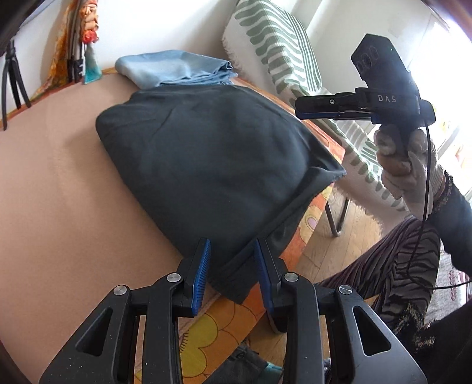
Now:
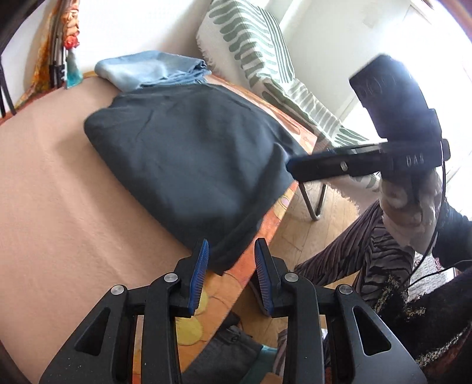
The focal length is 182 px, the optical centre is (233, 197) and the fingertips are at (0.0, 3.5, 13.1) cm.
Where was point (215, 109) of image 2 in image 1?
[242, 112]
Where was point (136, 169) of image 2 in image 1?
[147, 174]
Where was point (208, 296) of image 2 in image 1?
[218, 328]
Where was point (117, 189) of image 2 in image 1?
[124, 196]
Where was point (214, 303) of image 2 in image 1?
[223, 336]
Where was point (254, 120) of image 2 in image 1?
[284, 127]
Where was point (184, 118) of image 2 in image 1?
[207, 121]
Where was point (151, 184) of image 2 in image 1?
[162, 192]
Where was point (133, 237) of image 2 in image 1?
[137, 255]
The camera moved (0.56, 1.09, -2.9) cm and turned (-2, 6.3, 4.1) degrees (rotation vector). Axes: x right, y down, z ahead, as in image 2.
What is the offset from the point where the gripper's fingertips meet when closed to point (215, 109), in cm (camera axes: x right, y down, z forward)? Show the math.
Same point in image 1: (242, 112)
Lens distortion: small
Corrected for the turn = (242, 112) rotated by (2, -6.3, -4.1) degrees = (216, 104)
Parallax in y = 104 - 109 = -5 px, too small to triangulate
Depth by eye ≈ 25.1 cm
Right of the camera ≈ -2.6 cm
Down from the camera ≈ -13.1 cm
From the fingertips = (right, down, depth) - fingertips = (-2.6, -13.1, 25.1) - (0.0, 3.5, 13.1) = (-2.6, -16.6, 12.0) cm
If I closed now, would that point be between the fingertips? no
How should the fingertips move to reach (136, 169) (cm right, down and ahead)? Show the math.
Same point in image 1: (147, 174)
Lens distortion: too large to triangulate
Depth by eye ≈ 17.0 cm
Right of the camera ≈ -10.0 cm
Down from the camera ≈ -2.9 cm
From the fingertips = (right, down, depth) - fingertips = (-10.0, -2.9, 17.0) - (0.0, 3.5, 13.1) = (-10.0, -6.4, 3.9) cm
If I closed now, would that point be between the fingertips? no
